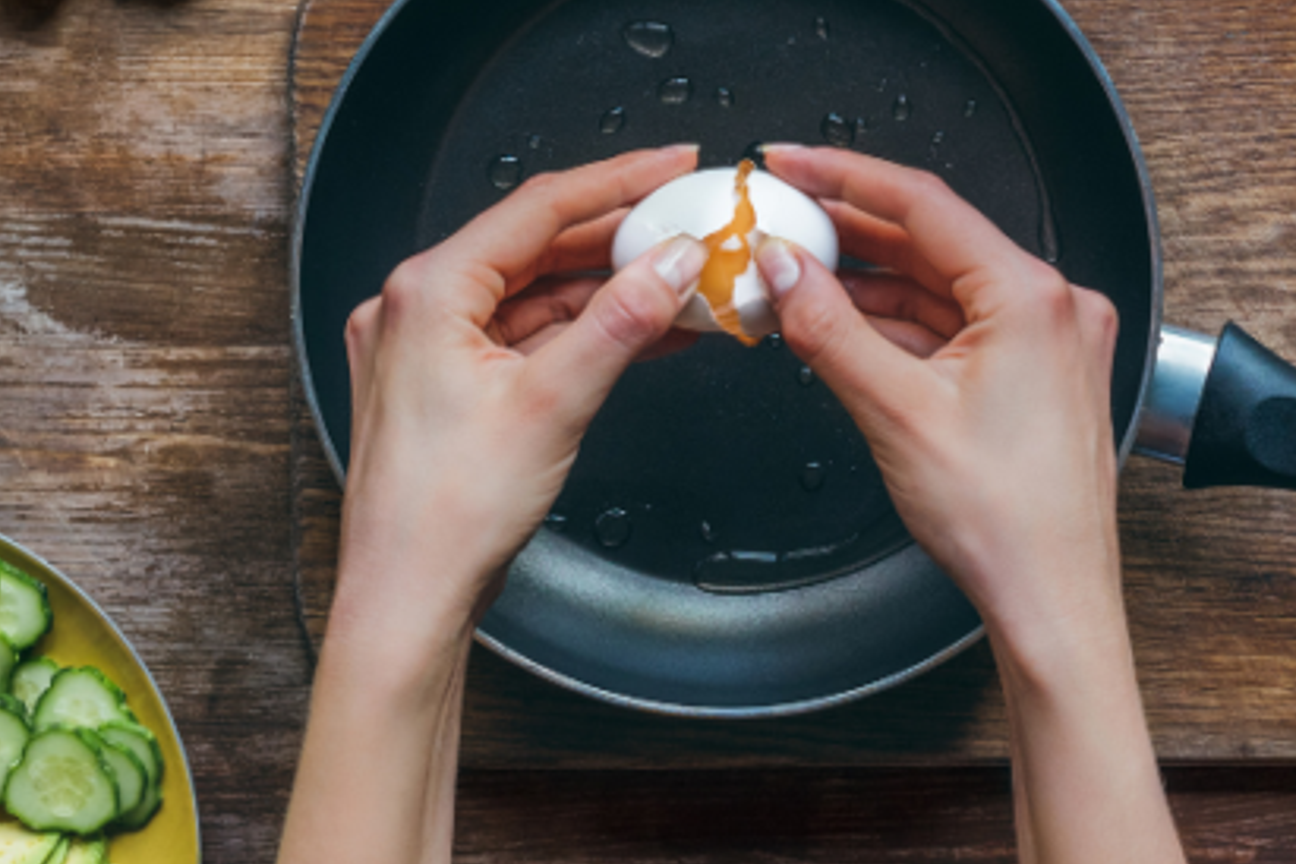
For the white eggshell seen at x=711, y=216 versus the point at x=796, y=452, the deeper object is the point at x=796, y=452.
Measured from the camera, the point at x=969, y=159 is 52.3 centimeters away.
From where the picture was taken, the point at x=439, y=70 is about 52.7 centimeters away.
